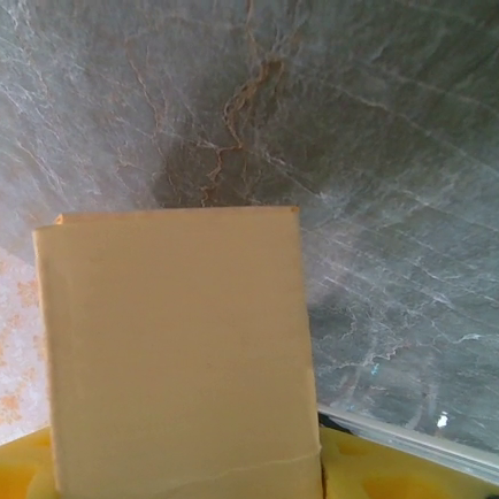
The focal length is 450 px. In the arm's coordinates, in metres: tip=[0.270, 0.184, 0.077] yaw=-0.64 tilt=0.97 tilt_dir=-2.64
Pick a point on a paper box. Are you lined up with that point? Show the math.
Paper box: at (179, 357)
Where the gripper would land if lowered vertically: (341, 205)
Offset right in the image ≈ -0.011 m
Offset up in the image ≈ 0.032 m, ignoring height (the point only appears below the landing spot because of the viewpoint)
Image right, in the arm's axes = (cos(yaw), sin(yaw)) = (cos(-0.64), sin(-0.64)) = (0.802, -0.597)
Image up, in the arm's axes = (-sin(yaw), cos(yaw)) = (0.597, 0.802)
Move = offset right × image right + offset up × image up = -0.011 × (0.802, -0.597) + 0.032 × (0.597, 0.802) = (0.010, 0.032) m
New position = tip + move = (0.270, 0.184) + (0.010, 0.032) = (0.280, 0.216) m
Distance to move = √(0.010² + 0.032²) = 0.034 m
Lined up (within 0.02 m)? 0.034 ≥ 0.02, so no
